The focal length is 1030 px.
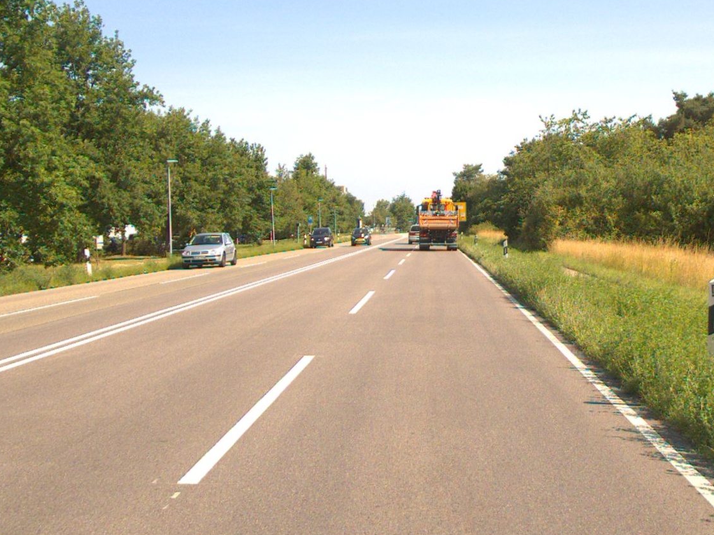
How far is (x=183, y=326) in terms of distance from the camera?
1592 cm

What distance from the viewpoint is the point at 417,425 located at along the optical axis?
807 cm

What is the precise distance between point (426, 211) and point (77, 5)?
81.7 feet

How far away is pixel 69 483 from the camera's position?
254 inches

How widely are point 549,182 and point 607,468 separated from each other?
6253cm

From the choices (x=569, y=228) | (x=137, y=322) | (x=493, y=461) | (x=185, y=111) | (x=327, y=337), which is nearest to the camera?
(x=493, y=461)

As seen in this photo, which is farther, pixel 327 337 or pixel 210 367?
pixel 327 337

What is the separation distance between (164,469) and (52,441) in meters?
1.30

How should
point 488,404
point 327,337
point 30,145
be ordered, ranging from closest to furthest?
point 488,404, point 327,337, point 30,145

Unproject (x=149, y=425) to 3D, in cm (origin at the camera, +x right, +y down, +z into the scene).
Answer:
(-158, 115, 810)

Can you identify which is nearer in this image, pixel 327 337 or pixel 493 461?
pixel 493 461

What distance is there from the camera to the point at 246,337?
47.3ft

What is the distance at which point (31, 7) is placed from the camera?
45.0 meters

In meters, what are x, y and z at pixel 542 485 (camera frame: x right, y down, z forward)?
(1.12, 1.26, 6.19)

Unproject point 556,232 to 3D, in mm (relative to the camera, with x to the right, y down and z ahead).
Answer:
(10935, -1803, 55645)

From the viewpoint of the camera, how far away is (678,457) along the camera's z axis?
6.86 meters

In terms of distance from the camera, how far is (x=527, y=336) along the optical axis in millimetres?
14566

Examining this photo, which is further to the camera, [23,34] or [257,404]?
[23,34]

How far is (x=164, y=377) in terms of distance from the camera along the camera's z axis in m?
10.7

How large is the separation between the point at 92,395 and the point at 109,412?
949 mm

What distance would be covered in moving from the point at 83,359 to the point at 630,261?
24.1 m

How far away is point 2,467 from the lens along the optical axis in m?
6.78

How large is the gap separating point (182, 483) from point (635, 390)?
4858 mm
